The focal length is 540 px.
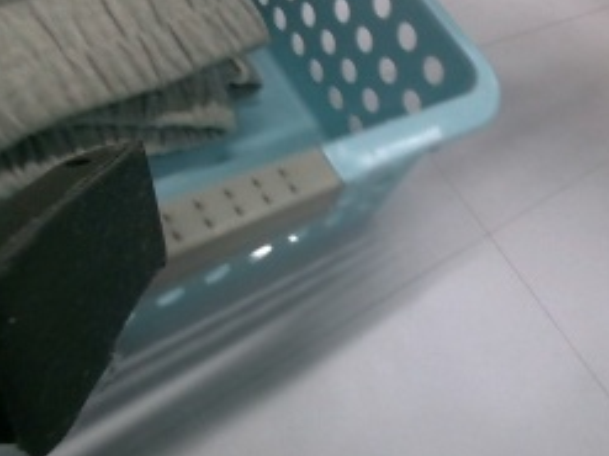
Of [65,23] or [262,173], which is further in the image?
[65,23]

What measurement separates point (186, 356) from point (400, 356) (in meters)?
0.072

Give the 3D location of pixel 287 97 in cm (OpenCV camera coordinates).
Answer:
(-0.7, -5.6, 22.9)

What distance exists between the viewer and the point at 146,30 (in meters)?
0.175

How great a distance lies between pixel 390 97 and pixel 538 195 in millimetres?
104

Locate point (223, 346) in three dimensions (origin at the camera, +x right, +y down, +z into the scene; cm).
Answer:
(-2.5, 3.7, 17.6)

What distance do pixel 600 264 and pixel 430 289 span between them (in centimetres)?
9.2

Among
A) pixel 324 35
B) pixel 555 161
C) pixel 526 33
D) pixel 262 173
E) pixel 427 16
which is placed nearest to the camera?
pixel 262 173

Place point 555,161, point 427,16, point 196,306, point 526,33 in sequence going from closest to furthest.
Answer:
point 427,16 < point 196,306 < point 555,161 < point 526,33

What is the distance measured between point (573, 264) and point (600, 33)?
0.187m

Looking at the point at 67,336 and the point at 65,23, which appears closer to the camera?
the point at 67,336

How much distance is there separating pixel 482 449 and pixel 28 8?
0.655 feet

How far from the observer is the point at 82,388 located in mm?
74

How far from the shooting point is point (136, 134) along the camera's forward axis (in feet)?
0.595

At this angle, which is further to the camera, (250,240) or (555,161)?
(555,161)

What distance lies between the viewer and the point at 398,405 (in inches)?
7.07

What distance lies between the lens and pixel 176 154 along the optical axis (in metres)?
0.204

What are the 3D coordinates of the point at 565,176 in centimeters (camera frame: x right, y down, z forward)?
(13.1, -2.6, 25.1)

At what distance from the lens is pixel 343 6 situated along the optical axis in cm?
18.7

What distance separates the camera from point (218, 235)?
10.7 cm

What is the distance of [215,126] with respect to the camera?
0.639ft

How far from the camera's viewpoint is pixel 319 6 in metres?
0.198

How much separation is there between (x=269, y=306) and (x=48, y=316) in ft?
0.403
